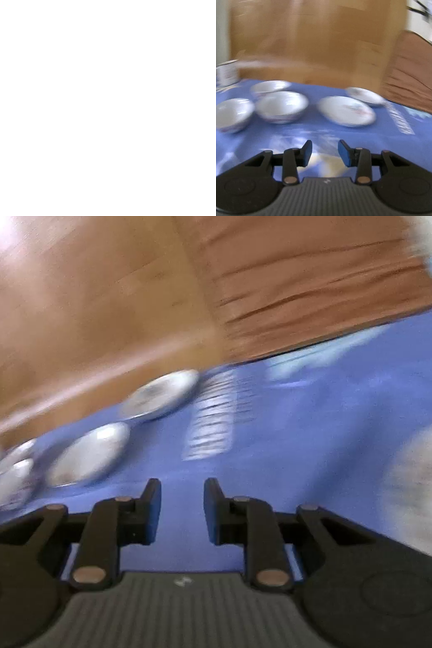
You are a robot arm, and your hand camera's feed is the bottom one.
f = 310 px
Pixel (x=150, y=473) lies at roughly 329 mm from the camera.
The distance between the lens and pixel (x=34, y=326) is 490 mm.
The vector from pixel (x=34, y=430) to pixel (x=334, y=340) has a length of 633 mm.
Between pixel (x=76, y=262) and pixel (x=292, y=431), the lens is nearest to pixel (x=292, y=431).
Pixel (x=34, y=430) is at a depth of 624 mm.
